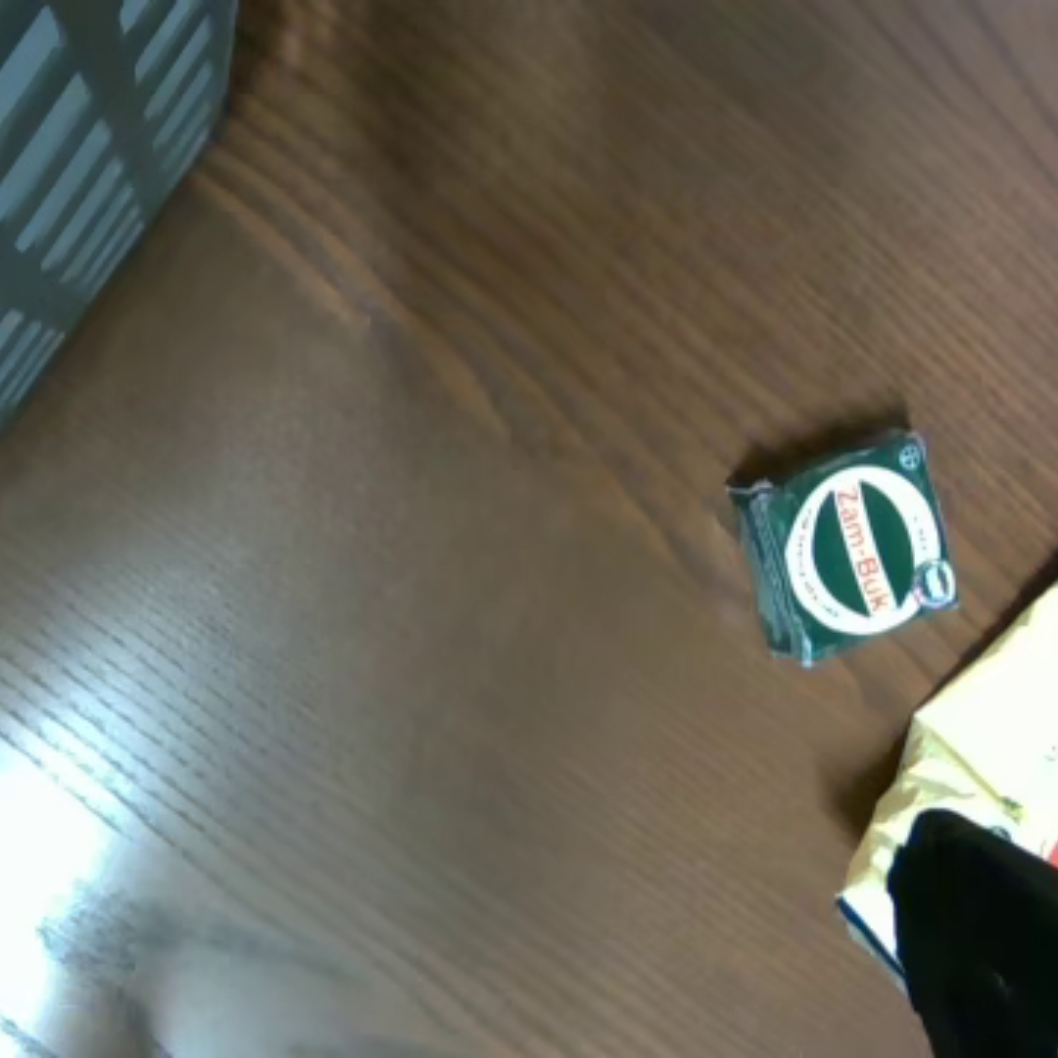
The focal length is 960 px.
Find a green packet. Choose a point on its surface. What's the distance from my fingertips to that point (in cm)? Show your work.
Where the fingertips would meet: pixel (415, 868), depth: about 9.5 cm
Green packet: pixel (844, 530), depth: about 31.5 cm
Ahead = object depth - fingertip depth = 31.5 - 9.5 = 22.0 cm
Right of the fingertips: about 14.0 cm
Down from the fingertips: about -3.4 cm
Straight-line distance = sqrt(ahead^2 + right^2 + down^2) = sqrt(22.0^2 + 14.0^2 + (-3.4)^2) = 26.3 cm
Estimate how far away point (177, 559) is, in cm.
31.0
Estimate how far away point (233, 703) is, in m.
0.315
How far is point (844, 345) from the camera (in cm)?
33.8
